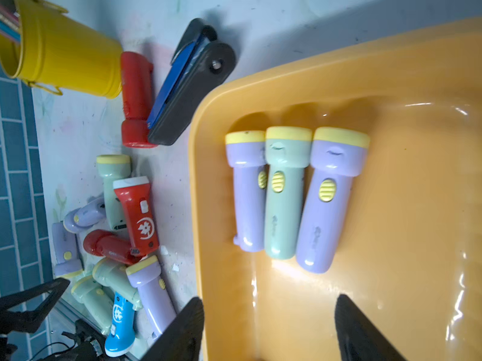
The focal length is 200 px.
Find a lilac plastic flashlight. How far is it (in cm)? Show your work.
Location: (338, 146)
Edge pixels: (306, 270), (344, 129)
Size in the image = √((344 − 306)² + (270 − 129)²) = 146 px
Real size ≈ 12.0 cm
Distance from the camera = focal length × real size / size in the image = 200 × 12.0 / 146 = 16.4 cm
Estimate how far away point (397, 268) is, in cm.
18.9
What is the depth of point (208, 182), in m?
0.215
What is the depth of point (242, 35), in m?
0.245
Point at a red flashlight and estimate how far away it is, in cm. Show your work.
Location: (132, 188)
Edge pixels: (130, 177), (145, 254)
Size in the image = √((145 − 130)² + (254 − 177)²) = 78 px
Real size ≈ 11.7 cm
Distance from the camera = focal length × real size / size in the image = 200 × 11.7 / 78 = 30.0 cm
